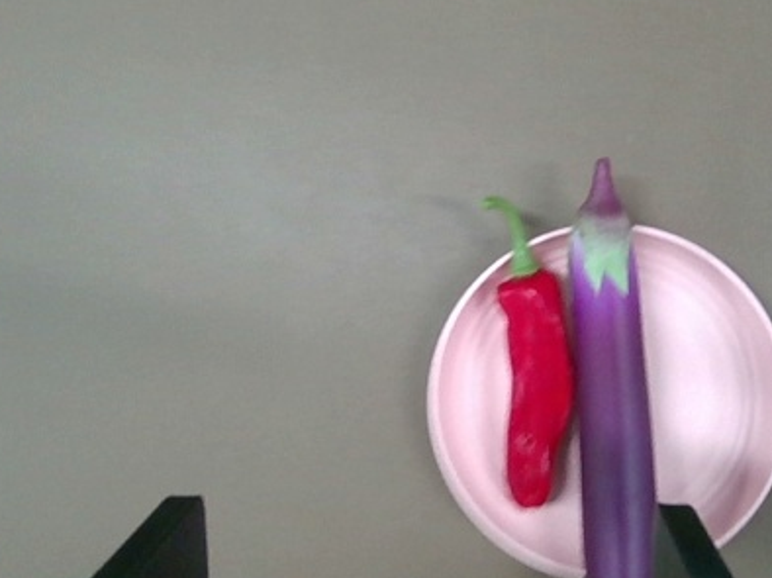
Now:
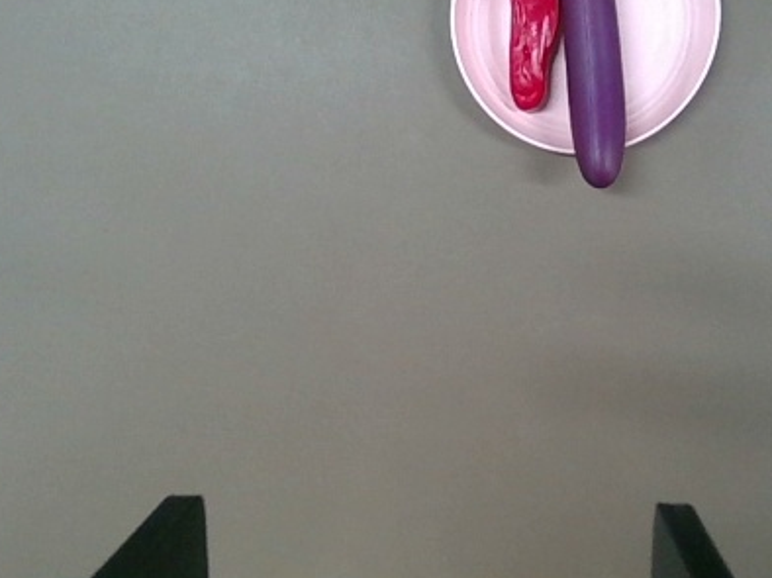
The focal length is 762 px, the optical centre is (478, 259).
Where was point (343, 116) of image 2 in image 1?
[291, 483]
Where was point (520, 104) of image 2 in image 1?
[516, 497]
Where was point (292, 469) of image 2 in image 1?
out of view
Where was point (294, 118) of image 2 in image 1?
[229, 479]
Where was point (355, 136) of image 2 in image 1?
[304, 509]
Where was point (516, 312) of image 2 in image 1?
out of view
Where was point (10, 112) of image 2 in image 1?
out of view
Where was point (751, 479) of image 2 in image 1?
out of view
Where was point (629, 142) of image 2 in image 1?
hidden
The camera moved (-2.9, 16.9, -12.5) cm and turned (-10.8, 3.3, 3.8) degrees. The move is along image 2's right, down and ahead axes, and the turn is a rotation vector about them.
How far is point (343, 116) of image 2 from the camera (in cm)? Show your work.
Same point in image 1: (291, 483)
Lens distortion: small
With the camera's turn undone = (291, 483) rotated by (10.8, -3.3, -3.8) degrees = (262, 349)
Shift in y = 349 - 116 = 233 px
Pixels from centre = 349 - 259 = 90 px
Depth = (focal length · move down - pixels from centre · move ahead) / shift = (762 · 16.9 - 90 · (-12.5)) / 233 = (12877.8 - (-1125)) / 233 = 14002.8 / 233 = 60.1 cm
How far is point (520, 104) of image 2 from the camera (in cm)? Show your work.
Same point in image 1: (516, 497)
Lens distortion: small
With the camera's turn undone = (516, 497) rotated by (10.8, -3.3, -3.8) degrees = (482, 345)
Shift in y = 345 - 104 = 241 px
Pixels from centre = 345 - 259 = 86 px
Depth = (focal length · move down - pixels from centre · move ahead) / shift = (762 · 16.9 - 86 · (-12.5)) / 241 = (12877.8 - (-1075)) / 241 = 13952.8 / 241 = 57.9 cm
